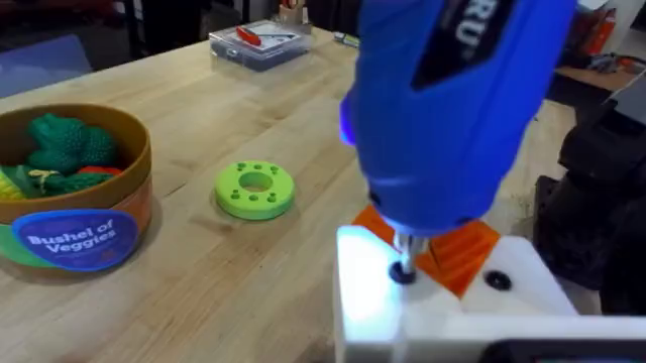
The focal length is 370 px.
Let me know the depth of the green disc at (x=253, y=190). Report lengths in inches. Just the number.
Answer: 16.7
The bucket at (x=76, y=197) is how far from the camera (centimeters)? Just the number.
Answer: 24.9
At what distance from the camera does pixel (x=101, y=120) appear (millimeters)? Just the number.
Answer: 344
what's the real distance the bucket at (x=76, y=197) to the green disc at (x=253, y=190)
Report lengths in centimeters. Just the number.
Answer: 19.7
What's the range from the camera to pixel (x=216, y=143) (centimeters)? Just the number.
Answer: 49.5
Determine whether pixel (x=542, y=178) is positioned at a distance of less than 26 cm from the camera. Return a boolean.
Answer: False
